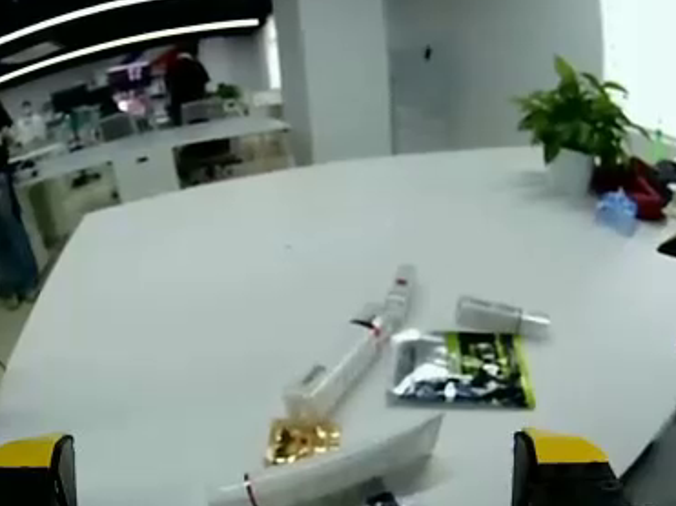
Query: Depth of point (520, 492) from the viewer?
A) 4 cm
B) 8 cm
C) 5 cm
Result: B)
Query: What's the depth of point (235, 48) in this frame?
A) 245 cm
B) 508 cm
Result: B)
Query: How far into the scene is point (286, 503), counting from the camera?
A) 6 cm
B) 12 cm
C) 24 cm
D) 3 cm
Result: C)
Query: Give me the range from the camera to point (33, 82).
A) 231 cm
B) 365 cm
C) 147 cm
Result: B)
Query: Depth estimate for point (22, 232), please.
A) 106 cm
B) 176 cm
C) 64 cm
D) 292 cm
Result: B)
